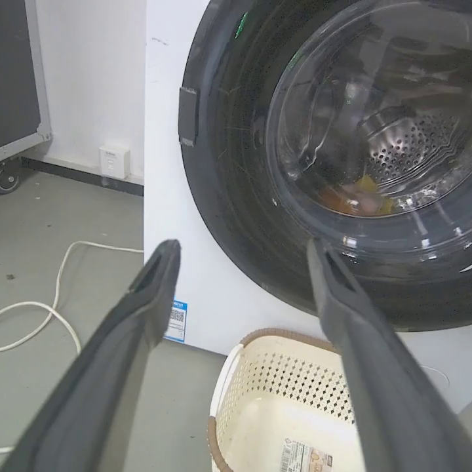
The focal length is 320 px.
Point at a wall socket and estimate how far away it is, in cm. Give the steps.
Pixel: (114, 155)
Opposite edges: (114, 145), (114, 177)
Apparent span = 177 - 145 = 32 px
Actual span ≈ 11.1 cm
Distance = focal length · actual span / apparent span = 320 · 11.1 / 32 = 111.0 cm
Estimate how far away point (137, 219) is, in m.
1.012
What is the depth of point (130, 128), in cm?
102.7
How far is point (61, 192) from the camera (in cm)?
109.2
